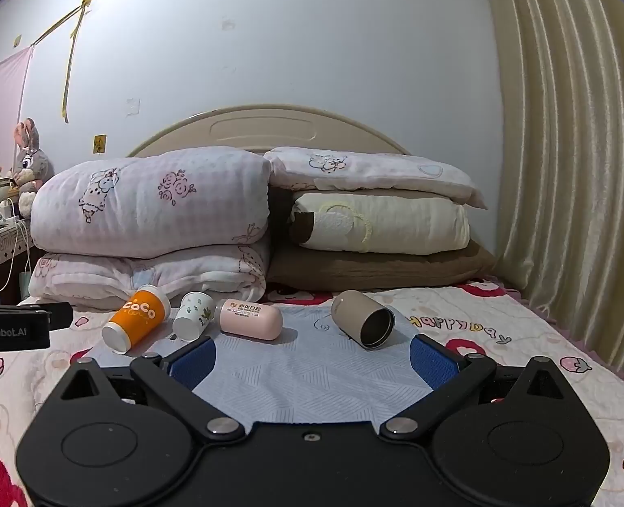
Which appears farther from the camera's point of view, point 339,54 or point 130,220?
point 339,54

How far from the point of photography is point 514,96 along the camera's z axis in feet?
3.281

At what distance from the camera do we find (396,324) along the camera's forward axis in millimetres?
572

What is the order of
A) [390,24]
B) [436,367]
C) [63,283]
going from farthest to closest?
[390,24] → [63,283] → [436,367]

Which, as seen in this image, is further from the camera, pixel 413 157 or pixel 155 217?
pixel 413 157

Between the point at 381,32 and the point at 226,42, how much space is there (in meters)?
0.655

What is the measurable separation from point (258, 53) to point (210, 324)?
42.20 inches

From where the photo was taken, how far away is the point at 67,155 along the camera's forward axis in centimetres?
106.7

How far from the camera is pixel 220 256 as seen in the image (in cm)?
62.9

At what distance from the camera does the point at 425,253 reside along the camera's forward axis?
2.573 ft

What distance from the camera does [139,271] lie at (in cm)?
60.4

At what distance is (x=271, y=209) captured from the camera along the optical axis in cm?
82.1

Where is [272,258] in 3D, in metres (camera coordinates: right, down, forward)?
(-0.104, 0.013, 0.789)

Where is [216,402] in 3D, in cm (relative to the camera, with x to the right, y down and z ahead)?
(-12.5, 19.4, 34.8)

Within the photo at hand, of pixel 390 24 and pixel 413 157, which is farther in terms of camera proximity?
pixel 390 24

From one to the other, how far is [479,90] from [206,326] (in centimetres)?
146.1

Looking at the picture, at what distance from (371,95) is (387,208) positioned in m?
0.647

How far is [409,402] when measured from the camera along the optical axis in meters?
0.351

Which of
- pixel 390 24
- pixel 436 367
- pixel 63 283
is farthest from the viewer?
pixel 390 24

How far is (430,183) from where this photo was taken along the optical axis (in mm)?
751

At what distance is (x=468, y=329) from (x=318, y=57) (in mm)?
1118

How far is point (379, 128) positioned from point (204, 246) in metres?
0.872

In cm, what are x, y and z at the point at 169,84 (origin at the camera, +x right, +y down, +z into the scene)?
(-60.0, -73.0, 103.6)
